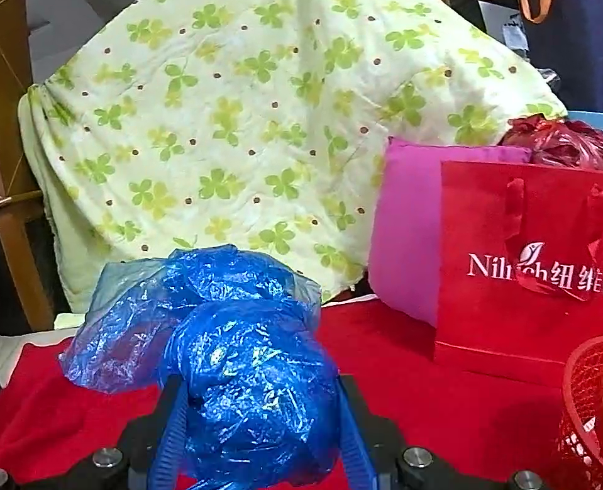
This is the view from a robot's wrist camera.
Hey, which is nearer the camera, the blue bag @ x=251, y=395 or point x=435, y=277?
the blue bag @ x=251, y=395
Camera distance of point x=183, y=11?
100.9 centimeters
